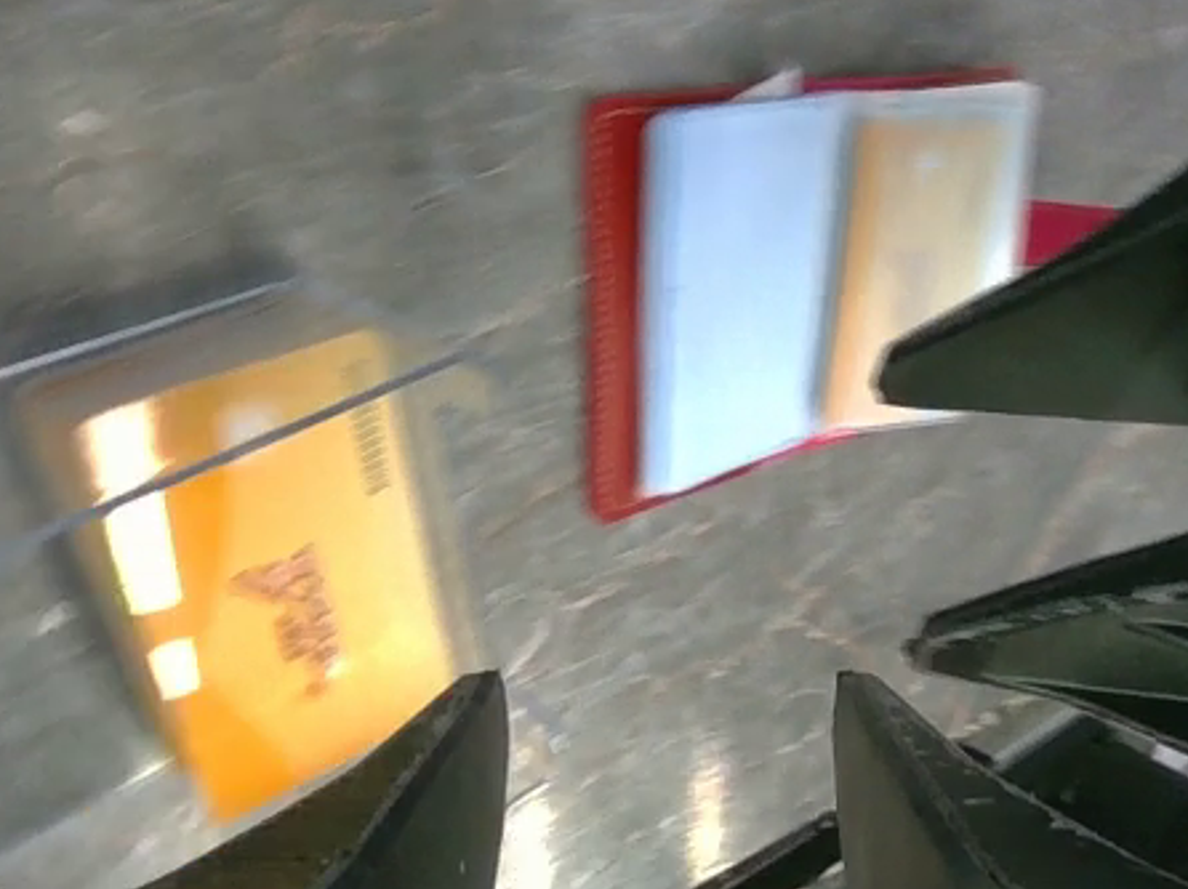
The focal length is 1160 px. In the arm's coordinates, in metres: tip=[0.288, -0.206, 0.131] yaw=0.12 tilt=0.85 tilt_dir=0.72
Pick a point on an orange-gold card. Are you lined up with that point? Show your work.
Orange-gold card: at (262, 570)
Going straight down, the gripper lands at: (324, 497)
Offset right in the image ≈ -0.013 m
Offset up in the image ≈ -0.010 m
Image right, in the arm's axes = (cos(yaw), sin(yaw)) = (cos(0.12), sin(0.12)) = (0.993, 0.120)
Image up, in the arm's axes = (-sin(yaw), cos(yaw)) = (-0.120, 0.993)
Move = offset right × image right + offset up × image up = -0.013 × (0.993, 0.120) + (-0.010) × (-0.120, 0.993) = (-0.012, -0.011) m
Goal = tip + move = (0.288, -0.206) + (-0.012, -0.011) = (0.276, -0.217) m
Distance to move = √((-0.012)² + (-0.011)²) = 0.016 m
Lined up (within 0.02 m)? 0.016 < 0.02, so yes
